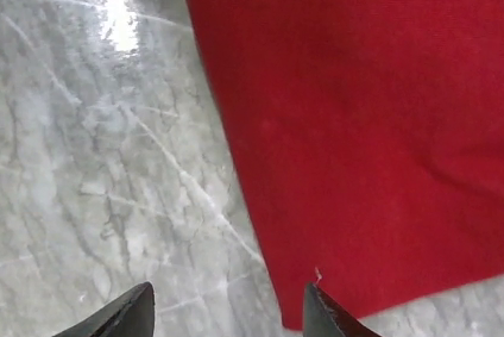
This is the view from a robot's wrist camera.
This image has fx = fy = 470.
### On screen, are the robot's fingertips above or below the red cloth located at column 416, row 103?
below

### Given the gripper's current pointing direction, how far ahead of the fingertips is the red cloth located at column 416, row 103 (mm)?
74 mm

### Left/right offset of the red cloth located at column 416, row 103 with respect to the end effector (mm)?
right: 72 mm

